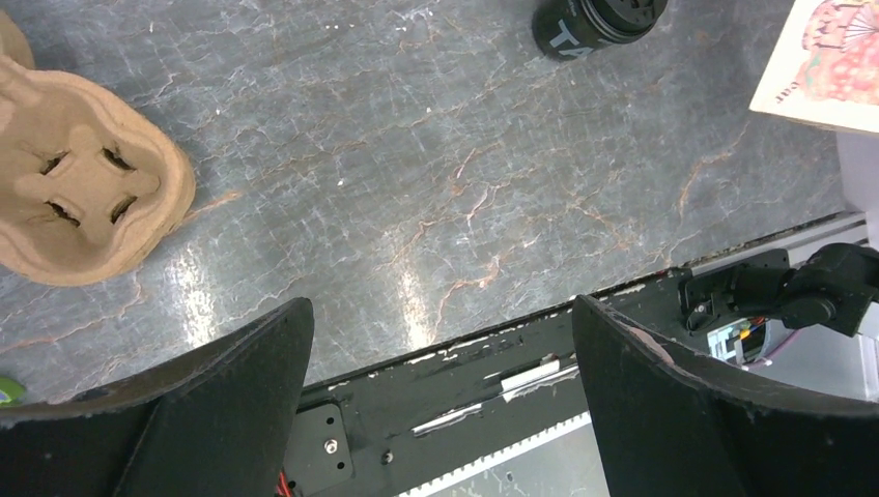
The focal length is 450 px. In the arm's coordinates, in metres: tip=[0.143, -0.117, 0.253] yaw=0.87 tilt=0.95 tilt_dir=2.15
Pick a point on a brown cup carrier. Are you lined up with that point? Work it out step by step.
Brown cup carrier: pixel (95, 175)
Spot straight below the gripper: (334, 275)
Gap right in the picture ≈ -0.155 m
Gap up in the picture ≈ 0.069 m
Picture right, in the arm's axes = (cos(yaw), sin(yaw)) = (cos(0.87), sin(0.87)) = (0.645, 0.764)
Picture up, in the arm's axes = (-sin(yaw), cos(yaw)) = (-0.764, 0.645)
Move = gap right × picture right + gap up × picture up = -0.155 × (0.645, 0.764) + 0.069 × (-0.764, 0.645) = (-0.153, -0.074) m
Goal = tip + move = (0.143, -0.117) + (-0.153, -0.074) = (-0.010, -0.191) m
Length of the move = √((-0.153)² + (-0.074)²) = 0.170 m
Lined up (within 0.02 m)? 0.170 ≥ 0.02, so no
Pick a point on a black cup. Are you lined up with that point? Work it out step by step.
Black cup: pixel (577, 26)
Spot straight below the gripper: (334, 275)
Gap right in the picture ≈ 0.197 m
Gap up in the picture ≈ 0.215 m
Picture right, in the arm's axes = (cos(yaw), sin(yaw)) = (cos(0.87), sin(0.87)) = (0.645, 0.764)
Picture up, in the arm's axes = (-sin(yaw), cos(yaw)) = (-0.764, 0.645)
Move = gap right × picture right + gap up × picture up = 0.197 × (0.645, 0.764) + 0.215 × (-0.764, 0.645) = (-0.037, 0.289) m
Goal = tip + move = (0.143, -0.117) + (-0.037, 0.289) = (0.106, 0.172) m
Length of the move = √((-0.037)² + 0.289²) = 0.291 m
Lined up (within 0.02 m)? 0.291 ≥ 0.02, so no
